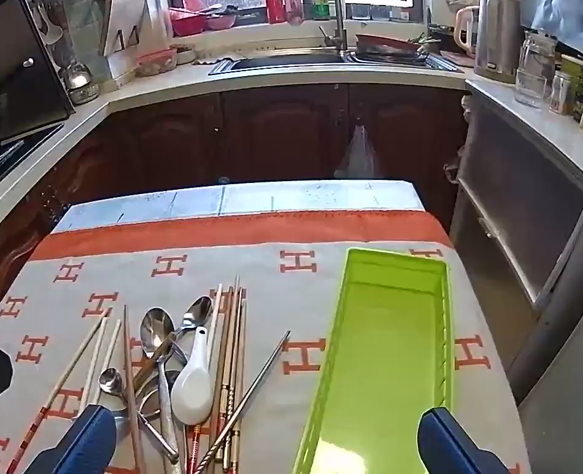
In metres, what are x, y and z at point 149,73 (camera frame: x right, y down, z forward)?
(-0.509, -0.633, 1.255)

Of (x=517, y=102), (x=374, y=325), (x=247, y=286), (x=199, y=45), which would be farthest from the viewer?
(x=199, y=45)

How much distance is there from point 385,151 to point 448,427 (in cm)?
110.9

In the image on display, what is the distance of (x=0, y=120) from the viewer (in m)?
0.70

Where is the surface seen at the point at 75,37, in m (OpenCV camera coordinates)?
(-0.703, -0.727, 1.006)

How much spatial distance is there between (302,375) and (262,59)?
1.20 metres

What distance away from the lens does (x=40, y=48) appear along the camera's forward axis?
77.6 centimetres

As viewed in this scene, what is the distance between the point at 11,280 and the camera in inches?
23.55

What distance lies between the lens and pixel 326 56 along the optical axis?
1.25m

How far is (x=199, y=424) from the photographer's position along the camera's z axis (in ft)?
0.99

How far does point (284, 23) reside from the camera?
4.495ft

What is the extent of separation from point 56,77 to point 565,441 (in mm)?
1504

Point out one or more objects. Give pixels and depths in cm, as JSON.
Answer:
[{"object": "tray", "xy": [374, 403], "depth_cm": 31.1}]

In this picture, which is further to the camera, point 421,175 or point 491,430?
point 421,175

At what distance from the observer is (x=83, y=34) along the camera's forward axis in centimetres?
100.8

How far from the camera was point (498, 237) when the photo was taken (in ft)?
2.76

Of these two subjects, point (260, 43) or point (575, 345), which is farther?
point (260, 43)

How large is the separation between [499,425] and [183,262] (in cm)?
42.7
